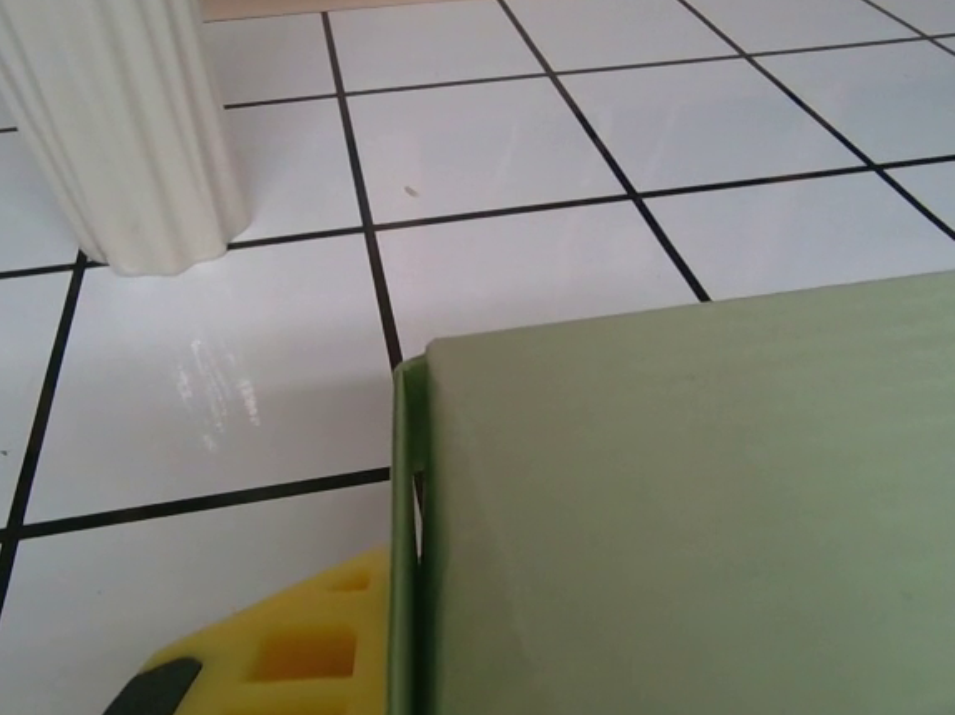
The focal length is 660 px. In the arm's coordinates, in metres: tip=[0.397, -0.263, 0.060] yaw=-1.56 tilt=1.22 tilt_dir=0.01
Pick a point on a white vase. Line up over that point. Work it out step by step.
White vase: at (84, 29)
Where the gripper would land: (425, 698)
Error right in the image ≈ -0.084 m
Error up in the image ≈ 0.125 m
Image right, in the arm's axes = (cos(yaw), sin(yaw)) = (cos(-1.56), sin(-1.56)) = (0.011, -1.000)
Image up, in the arm's axes = (-sin(yaw), cos(yaw)) = (1.000, 0.011)
Move = error right · image right + error up · image up = -0.084 · (0.011, -1.000) + 0.125 · (1.000, 0.011) = (0.124, 0.085) m
New position = tip + move = (0.397, -0.263) + (0.124, 0.085) = (0.521, -0.178) m
Distance to move = √(0.124² + 0.085²) = 0.150 m
Lined up before the move (within 0.02 m)? 0.150 ≥ 0.02, so no
